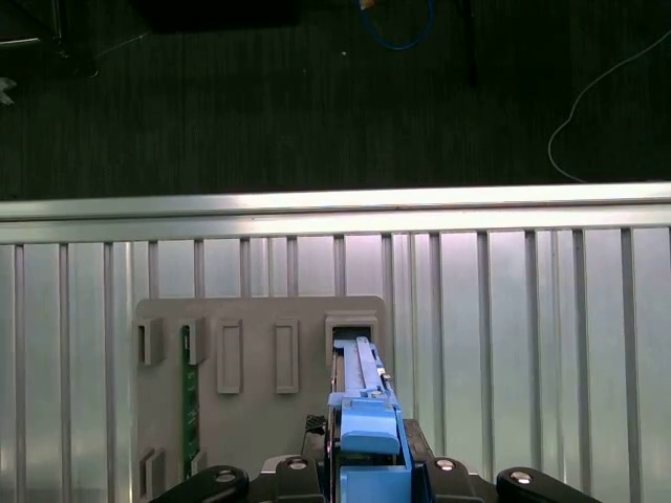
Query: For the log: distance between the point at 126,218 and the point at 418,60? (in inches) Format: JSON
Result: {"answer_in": 41.7}
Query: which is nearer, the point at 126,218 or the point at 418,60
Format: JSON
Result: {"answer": "point at 126,218"}
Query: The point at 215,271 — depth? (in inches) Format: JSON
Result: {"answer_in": 13.7}
